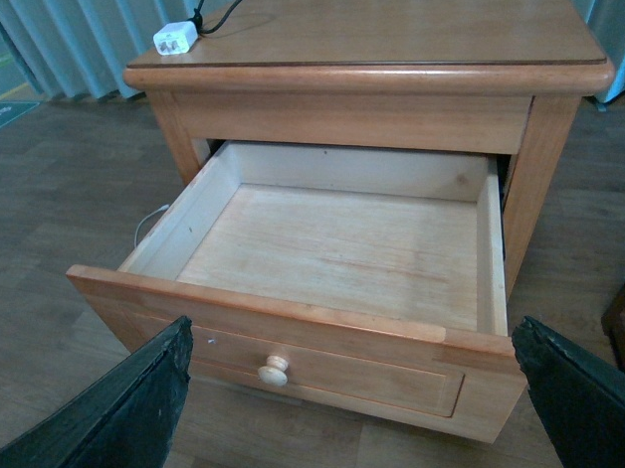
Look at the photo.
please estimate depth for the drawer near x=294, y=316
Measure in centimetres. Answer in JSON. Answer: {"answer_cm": 28.1}
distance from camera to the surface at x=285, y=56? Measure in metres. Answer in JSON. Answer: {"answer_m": 0.404}
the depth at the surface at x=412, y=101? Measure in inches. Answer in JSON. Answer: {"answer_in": 14.9}
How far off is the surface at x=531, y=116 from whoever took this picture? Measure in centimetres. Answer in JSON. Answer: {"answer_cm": 35.7}
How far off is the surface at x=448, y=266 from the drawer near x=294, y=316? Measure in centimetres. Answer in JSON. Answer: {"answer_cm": 21.7}
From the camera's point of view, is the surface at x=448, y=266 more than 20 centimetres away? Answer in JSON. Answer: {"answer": true}
